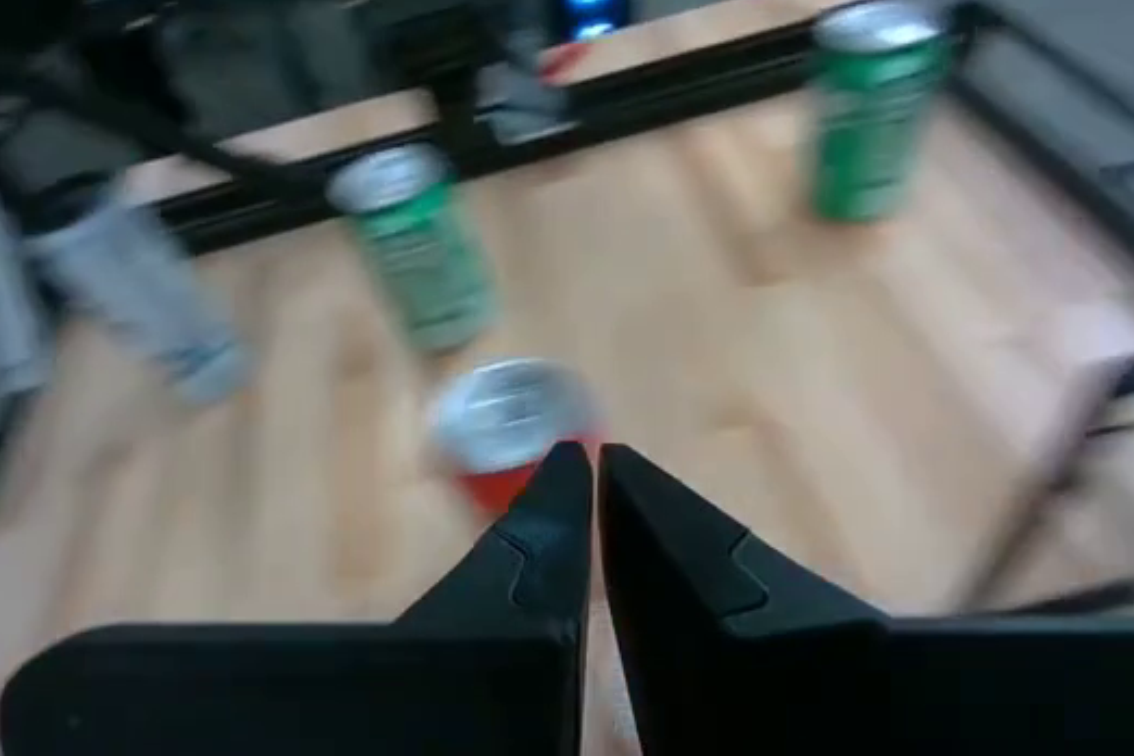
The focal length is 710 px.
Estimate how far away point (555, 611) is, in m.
0.060
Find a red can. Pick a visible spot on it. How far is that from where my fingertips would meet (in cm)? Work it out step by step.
Where the fingertips would meet: at (608, 480), depth ≈ 10.9 cm
Red can: at (507, 429), depth ≈ 27.0 cm
Ahead = object depth − fingertip depth = 27.0 − 10.9 = 16.1 cm
Right of the fingertips ≈ -2.3 cm
Down from the fingertips ≈ 0.8 cm
Straight-line distance = √(ahead² + right² + down²) = √(16.1² + (-2.3)² + 0.8²) = 16.3 cm
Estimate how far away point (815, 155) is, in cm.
45.3
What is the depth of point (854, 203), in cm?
45.6
